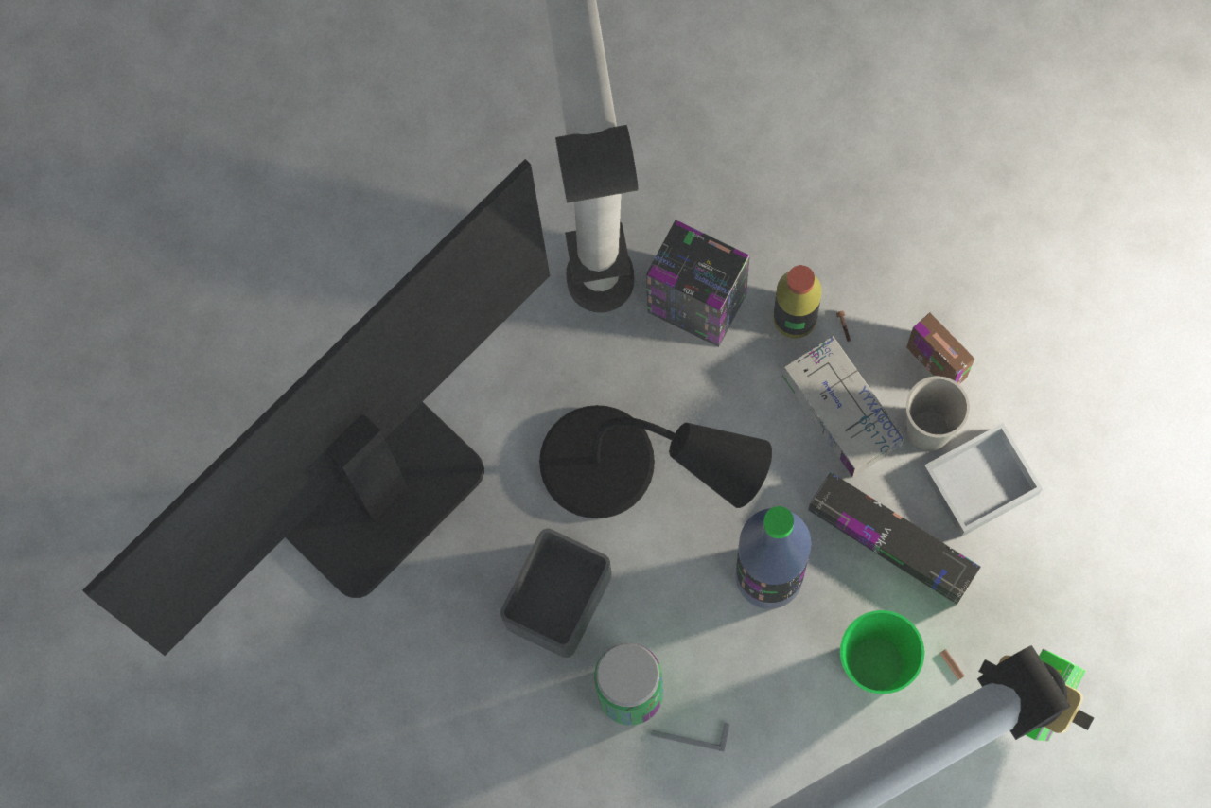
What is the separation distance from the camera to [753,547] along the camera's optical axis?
264.8 centimetres

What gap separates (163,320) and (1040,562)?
3.429 ft

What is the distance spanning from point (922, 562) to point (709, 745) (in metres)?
0.312

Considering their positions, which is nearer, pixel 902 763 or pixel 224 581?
pixel 902 763

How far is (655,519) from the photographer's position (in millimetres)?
2877

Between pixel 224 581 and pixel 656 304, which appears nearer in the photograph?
pixel 224 581

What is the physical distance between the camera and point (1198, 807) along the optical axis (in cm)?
277.8

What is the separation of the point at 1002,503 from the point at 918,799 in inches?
13.64

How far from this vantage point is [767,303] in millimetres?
2937

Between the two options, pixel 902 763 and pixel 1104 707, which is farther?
pixel 1104 707

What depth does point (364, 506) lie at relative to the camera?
9.198 feet

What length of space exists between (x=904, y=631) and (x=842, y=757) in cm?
15.9

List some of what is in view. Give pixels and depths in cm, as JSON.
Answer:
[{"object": "monitor", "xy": [343, 439], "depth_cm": 262.2}]

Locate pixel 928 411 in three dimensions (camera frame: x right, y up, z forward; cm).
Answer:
(36.8, -0.8, 289.4)

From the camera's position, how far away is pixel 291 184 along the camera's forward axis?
299.1cm

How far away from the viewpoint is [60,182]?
300.0cm

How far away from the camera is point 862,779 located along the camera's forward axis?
226.5 cm

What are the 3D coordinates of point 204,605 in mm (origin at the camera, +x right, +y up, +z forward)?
(-425, -213, 2691)
